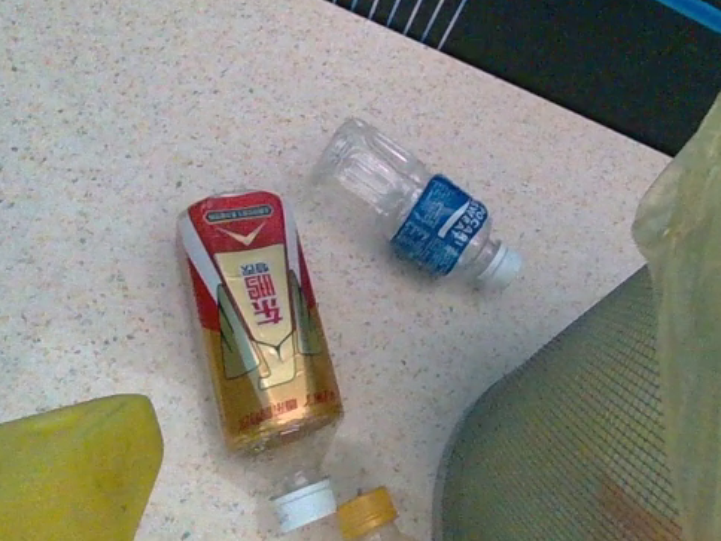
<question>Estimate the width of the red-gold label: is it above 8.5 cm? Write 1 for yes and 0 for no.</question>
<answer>0</answer>
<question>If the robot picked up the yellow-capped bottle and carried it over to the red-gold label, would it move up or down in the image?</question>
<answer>up</answer>
